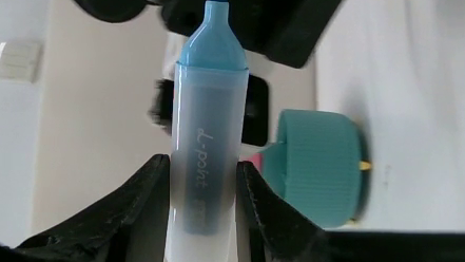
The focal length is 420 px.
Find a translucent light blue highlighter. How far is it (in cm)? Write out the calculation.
Pixel: (211, 71)
Edge pixels: (173, 127), (241, 131)
Size in pixels = sqrt((241 - 173)^2 + (131 - 127)^2) = 68 px
True size ≈ 2.3 cm
Depth = focal length * true size / size in pixels = 420 * 2.3 / 68 = 14.2 cm
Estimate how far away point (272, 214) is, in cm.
9.3
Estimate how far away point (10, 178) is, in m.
0.798
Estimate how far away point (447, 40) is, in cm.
31.4
